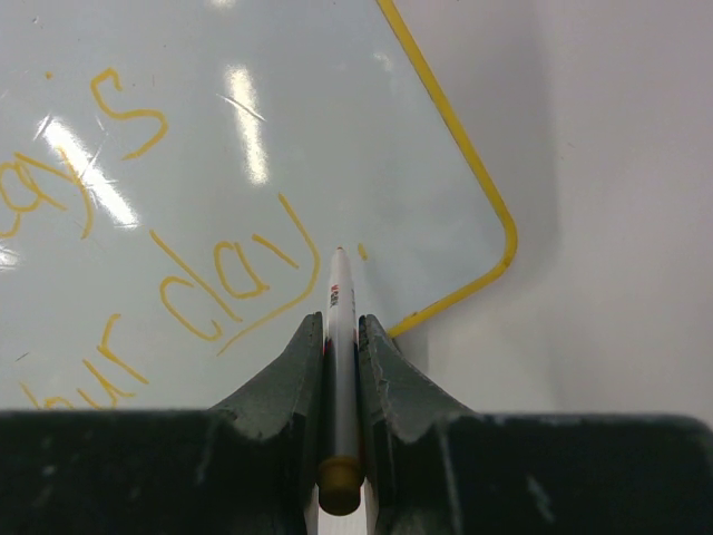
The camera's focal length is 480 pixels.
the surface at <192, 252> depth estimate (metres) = 0.258
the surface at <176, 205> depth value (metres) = 0.249
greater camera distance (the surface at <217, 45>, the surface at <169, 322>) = surface at <169, 322>
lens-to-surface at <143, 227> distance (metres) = 0.253
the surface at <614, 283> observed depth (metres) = 0.268
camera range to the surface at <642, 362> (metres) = 0.245
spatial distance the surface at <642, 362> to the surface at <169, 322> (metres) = 0.254
